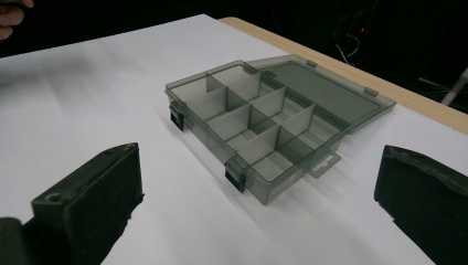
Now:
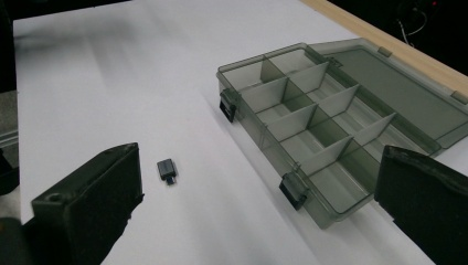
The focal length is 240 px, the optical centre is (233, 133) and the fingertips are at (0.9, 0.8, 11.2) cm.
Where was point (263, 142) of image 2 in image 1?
[209, 142]
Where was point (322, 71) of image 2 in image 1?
[258, 80]
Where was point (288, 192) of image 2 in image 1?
[231, 176]
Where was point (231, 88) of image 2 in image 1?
[178, 100]
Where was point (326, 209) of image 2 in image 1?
[260, 181]
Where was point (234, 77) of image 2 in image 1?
[182, 93]
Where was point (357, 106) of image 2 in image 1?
[289, 106]
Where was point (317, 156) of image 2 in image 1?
[251, 142]
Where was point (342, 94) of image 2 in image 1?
[273, 95]
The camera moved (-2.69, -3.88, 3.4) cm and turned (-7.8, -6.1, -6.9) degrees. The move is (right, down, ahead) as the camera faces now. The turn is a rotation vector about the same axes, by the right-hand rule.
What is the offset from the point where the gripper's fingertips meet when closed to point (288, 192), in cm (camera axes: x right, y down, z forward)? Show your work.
Match in image 1: (231, 176)
Lens distortion: small
Without the rotation = (231, 176) rotated by (7.8, 6.1, 6.9) degrees = (253, 144)
Disparity in y = 144 − 192 = -48 px
Pixels from centre = 144 − 133 = 11 px
Depth = (focal length × move down − pixels from centre × move ahead) ÷ disparity = (240 × (-3.88) − 11 × 3.4) ÷ (-48) = (-931.2 − 37.4) ÷ (-48) = -968.6 ÷ (-48) = 20.2 cm
Right of the camera = (x − centre x) × depth ÷ focal length = (288 − 233) × 20.2 ÷ 240 = 4.6 cm
Down from the camera = (y − centre y) × depth ÷ focal length = (192 − 133) × 20.2 ÷ 240 = 5.0 cm
From the fingertips = (right, down, depth) − fingertips = (4.6, 5.0, 20.2) − (0.9, 0.8, 11.2) = (3.7, 4.2, 9.0) cm
Between the fingers? no
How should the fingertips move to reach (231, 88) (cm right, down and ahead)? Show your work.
Match in image 1: (178, 100)
Lens distortion: small
Without the rotation = (178, 100) rotated by (7.8, 6.1, 6.9) degrees = (209, 62)
Disparity in y = 62 − 88 = -26 px
Pixels from centre = 62 − 133 = -71 px
Depth = (focal length × move down − pixels from centre × move ahead) ÷ disparity = (240 × (-3.88) − (-71) × 3.4) ÷ (-26) = (-931.2 − (-241.4)) ÷ (-26) = -689.8 ÷ (-26) = 26.5 cm
Right of the camera = (x − centre x) × depth ÷ focal length = (231 − 233) × 26.5 ÷ 240 = -0.2 cm
Down from the camera = (y − centre y) × depth ÷ focal length = (88 − 133) × 26.5 ÷ 240 = -5.0 cm
From the fingertips = (right, down, depth) − fingertips = (-0.2, -5.0, 26.5) − (0.9, 0.8, 11.2) = (-1.1, -5.8, 15.3) cm
Between the fingers? no
